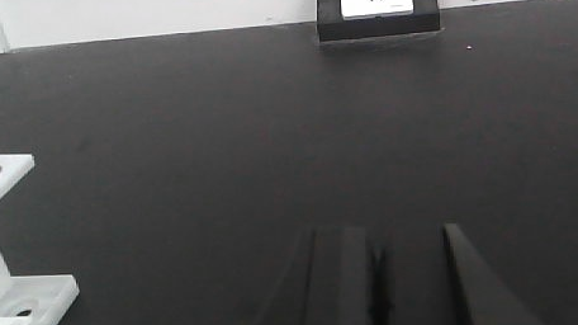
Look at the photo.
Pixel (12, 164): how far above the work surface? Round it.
4in
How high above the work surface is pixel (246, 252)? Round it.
0in
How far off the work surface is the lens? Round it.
10in
